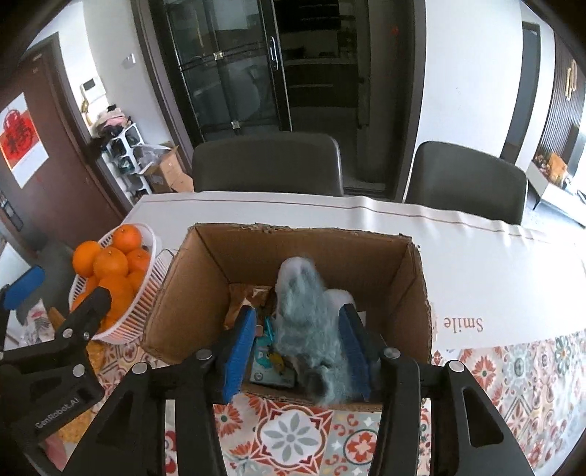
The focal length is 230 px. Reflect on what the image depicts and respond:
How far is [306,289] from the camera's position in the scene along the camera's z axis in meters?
0.214

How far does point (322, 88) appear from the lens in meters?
2.350

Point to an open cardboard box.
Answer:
(204, 278)

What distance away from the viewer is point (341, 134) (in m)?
2.099

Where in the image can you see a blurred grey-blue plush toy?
(307, 322)

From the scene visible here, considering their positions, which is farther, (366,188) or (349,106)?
(349,106)

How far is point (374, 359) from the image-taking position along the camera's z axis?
73 mm

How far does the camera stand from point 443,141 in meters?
0.946

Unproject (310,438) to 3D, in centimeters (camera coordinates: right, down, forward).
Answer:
(1.7, 23.2, 21.0)

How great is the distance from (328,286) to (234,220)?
0.264 m

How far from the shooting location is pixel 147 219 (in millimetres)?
508

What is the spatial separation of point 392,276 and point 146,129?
183.0 cm

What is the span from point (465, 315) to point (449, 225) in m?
0.197

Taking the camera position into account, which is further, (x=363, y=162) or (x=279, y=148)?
(x=363, y=162)

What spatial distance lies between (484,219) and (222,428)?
63.0 centimetres

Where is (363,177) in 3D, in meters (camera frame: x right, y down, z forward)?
(0.498, -0.555, 1.571)

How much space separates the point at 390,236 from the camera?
0.195 metres

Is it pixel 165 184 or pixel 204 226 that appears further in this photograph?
pixel 165 184

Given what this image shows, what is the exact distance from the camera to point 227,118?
1.242 meters
